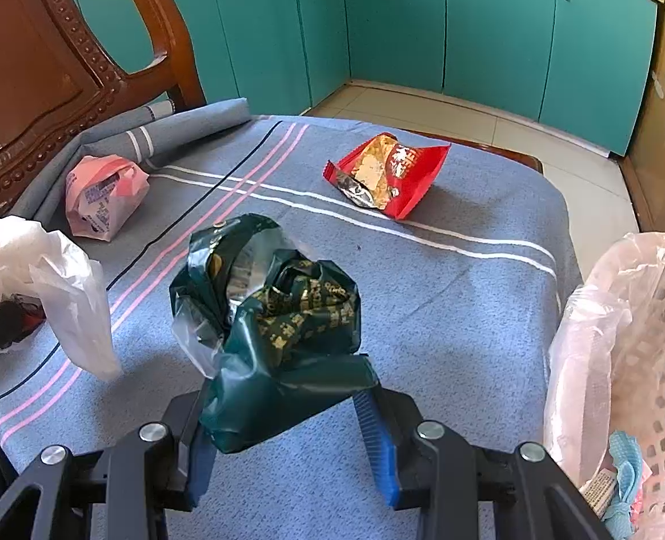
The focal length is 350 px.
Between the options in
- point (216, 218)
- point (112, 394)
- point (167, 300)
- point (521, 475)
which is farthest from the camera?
point (216, 218)

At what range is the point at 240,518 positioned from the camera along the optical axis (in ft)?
0.388

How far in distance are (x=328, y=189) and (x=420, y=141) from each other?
9.9 cm

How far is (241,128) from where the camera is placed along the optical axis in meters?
0.339

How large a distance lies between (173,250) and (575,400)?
251 mm

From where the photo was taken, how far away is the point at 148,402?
0.516ft

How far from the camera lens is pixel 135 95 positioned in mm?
296

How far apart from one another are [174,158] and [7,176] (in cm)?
17.1

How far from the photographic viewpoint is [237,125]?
345 mm

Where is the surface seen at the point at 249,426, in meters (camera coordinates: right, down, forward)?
(-0.018, 0.035, 0.072)

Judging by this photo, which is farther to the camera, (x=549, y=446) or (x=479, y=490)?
(x=549, y=446)

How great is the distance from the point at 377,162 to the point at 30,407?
0.292 metres

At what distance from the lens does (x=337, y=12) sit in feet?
3.722

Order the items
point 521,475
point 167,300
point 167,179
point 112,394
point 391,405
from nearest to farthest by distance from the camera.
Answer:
1. point 521,475
2. point 391,405
3. point 112,394
4. point 167,300
5. point 167,179

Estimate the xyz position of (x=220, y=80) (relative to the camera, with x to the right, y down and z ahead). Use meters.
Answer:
(-0.283, -0.503, 0.796)

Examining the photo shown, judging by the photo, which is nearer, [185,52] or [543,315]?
[543,315]

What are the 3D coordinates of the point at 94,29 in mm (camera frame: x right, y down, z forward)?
(-429, -462, 429)

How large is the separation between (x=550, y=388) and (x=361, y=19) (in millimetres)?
1527

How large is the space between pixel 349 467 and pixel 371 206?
0.553 ft

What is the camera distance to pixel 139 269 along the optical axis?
8.79 inches

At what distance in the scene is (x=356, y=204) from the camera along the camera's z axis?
0.245 meters

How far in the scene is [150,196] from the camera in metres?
0.281

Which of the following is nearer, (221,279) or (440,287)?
(221,279)
